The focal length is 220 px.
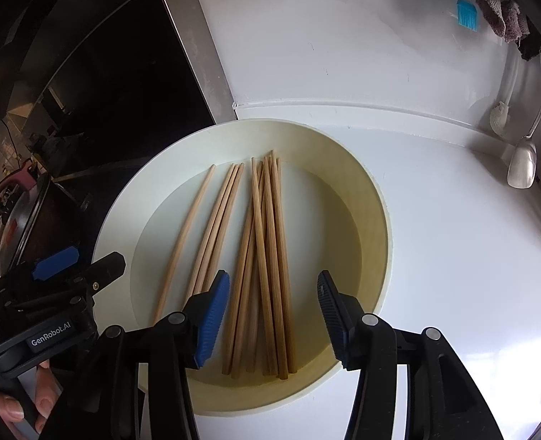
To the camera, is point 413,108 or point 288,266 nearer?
point 288,266

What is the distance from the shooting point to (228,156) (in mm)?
277

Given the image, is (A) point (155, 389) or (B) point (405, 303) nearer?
(A) point (155, 389)

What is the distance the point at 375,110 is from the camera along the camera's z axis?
28.5cm

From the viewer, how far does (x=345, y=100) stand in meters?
0.295

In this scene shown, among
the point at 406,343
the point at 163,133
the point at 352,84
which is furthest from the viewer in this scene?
the point at 163,133

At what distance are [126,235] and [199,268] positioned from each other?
0.113 m

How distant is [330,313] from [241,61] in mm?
346

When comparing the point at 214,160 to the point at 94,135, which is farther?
the point at 94,135

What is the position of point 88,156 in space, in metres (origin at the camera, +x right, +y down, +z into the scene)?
(-0.462, -0.166, 0.401)

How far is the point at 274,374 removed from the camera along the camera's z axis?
14.2 centimetres

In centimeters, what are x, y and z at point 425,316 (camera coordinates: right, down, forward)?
(15.3, 9.4, 16.3)

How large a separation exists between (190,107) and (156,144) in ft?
0.399

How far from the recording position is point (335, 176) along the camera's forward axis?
215 mm

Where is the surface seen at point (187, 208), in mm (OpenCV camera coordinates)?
(-101, -14, 257)

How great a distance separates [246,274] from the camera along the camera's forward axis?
7.64 inches

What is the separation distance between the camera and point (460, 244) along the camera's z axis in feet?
0.619

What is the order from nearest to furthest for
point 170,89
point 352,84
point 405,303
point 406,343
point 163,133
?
point 406,343 < point 405,303 < point 170,89 < point 352,84 < point 163,133

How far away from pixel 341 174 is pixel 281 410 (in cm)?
23.3

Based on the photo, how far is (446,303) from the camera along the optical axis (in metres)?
0.162

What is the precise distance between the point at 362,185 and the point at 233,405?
19.4 cm

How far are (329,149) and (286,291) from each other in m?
0.139

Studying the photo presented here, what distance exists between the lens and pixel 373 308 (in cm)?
11.5
